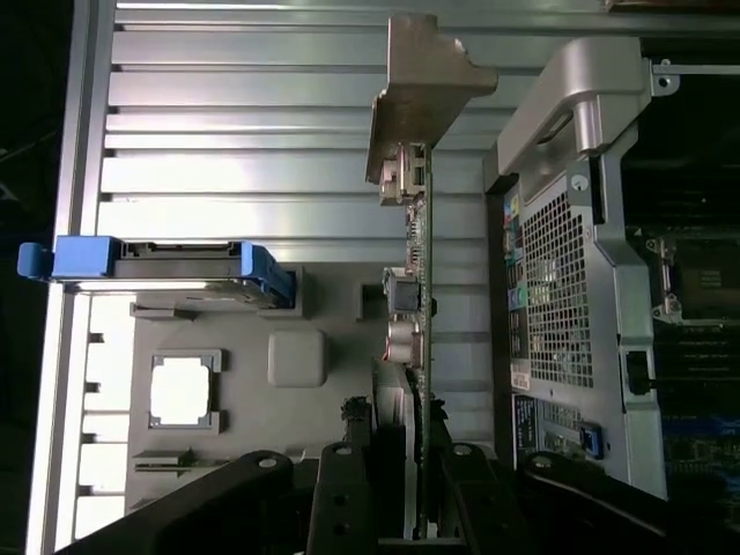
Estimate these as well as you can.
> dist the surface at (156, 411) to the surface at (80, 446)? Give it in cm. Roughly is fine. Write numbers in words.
Eight centimetres
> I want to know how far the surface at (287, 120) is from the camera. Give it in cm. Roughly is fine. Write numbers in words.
Forty centimetres
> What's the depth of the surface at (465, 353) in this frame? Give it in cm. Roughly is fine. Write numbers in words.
Thirty-eight centimetres
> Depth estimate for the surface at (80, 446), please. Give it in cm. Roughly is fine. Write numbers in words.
Thirty-six centimetres
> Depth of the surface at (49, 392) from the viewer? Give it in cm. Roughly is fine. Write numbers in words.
Thirty-seven centimetres
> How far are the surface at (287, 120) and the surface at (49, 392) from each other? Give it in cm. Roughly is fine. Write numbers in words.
Thirty centimetres
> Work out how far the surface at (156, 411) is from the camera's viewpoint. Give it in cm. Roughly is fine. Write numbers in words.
Thirty-four centimetres
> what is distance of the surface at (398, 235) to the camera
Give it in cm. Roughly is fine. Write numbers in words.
Thirty-nine centimetres
